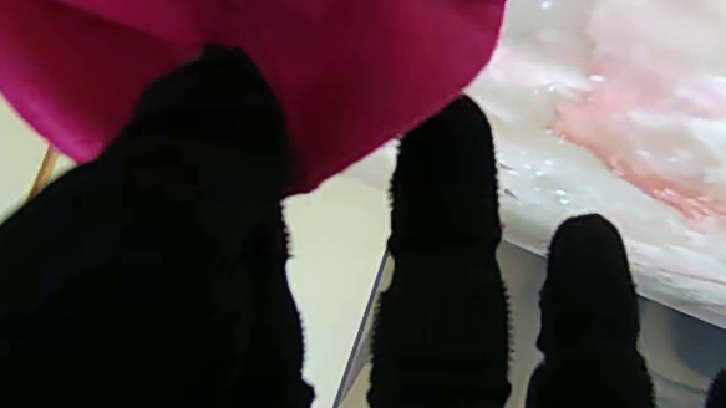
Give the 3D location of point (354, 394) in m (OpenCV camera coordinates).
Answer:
(-0.006, 0.165, 0.579)

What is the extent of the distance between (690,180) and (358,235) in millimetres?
359

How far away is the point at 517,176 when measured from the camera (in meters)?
0.334

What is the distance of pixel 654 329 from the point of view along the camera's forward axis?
567 millimetres

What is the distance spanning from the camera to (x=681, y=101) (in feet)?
0.663

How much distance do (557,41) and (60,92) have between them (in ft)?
0.457

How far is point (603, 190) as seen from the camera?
31.1 centimetres

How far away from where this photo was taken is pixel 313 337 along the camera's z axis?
0.583 m

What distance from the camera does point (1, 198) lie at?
614 mm

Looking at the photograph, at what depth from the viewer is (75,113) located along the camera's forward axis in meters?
0.110

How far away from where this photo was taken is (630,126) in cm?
23.2

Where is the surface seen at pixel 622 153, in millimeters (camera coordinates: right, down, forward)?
(101, -19, 260)

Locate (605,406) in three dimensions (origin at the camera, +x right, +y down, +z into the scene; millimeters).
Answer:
(44, 36, 116)

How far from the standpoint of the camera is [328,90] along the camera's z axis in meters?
0.103
